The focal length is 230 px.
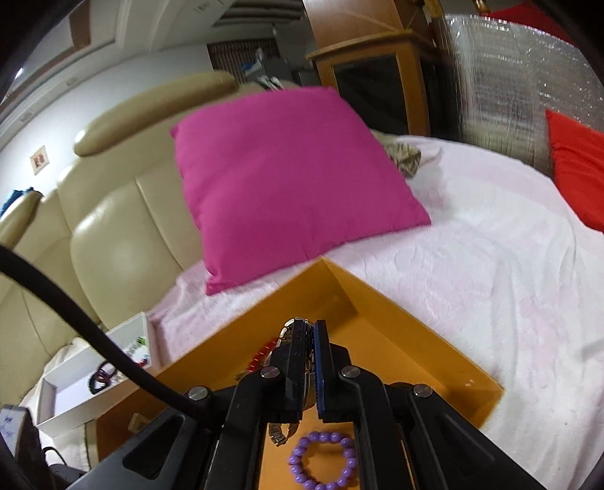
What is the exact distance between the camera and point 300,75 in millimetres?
3190

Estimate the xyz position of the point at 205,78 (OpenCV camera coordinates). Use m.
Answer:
(-0.268, -0.495, 0.421)

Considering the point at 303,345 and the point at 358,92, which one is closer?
the point at 303,345

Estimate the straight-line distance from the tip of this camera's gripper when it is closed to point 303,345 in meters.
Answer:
0.028

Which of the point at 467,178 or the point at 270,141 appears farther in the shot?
the point at 467,178

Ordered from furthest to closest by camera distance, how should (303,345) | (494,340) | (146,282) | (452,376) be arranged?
(146,282), (494,340), (452,376), (303,345)

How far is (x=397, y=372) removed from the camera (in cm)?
16.4

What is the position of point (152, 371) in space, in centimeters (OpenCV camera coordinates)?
(-19.4, 13.4, 22.3)

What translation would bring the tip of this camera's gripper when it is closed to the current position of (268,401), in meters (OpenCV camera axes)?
(-0.014, 0.011, -0.059)

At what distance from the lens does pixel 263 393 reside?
0.229 feet

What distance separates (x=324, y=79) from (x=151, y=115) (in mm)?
633

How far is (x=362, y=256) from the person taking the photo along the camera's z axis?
0.309 m

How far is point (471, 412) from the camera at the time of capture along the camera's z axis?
11.1cm

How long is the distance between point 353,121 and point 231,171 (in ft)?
0.709

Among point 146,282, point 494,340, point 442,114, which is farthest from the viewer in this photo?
point 442,114

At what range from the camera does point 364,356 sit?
185mm

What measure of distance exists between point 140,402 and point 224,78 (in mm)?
727

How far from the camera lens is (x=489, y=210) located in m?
0.323

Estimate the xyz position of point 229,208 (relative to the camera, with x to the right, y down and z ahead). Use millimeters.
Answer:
(-95, -71, 273)

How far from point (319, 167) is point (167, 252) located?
0.280 metres

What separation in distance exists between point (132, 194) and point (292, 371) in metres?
0.437

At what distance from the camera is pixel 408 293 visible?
0.778 ft

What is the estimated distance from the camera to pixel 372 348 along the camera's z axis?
18.9 centimetres

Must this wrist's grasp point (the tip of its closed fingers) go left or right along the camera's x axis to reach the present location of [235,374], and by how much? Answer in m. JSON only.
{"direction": "left", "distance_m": 0.069}

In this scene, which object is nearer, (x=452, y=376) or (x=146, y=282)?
(x=452, y=376)

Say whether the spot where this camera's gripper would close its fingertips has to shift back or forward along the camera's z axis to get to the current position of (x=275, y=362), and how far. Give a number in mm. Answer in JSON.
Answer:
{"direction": "back", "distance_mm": 38}

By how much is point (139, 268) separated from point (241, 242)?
0.213 meters
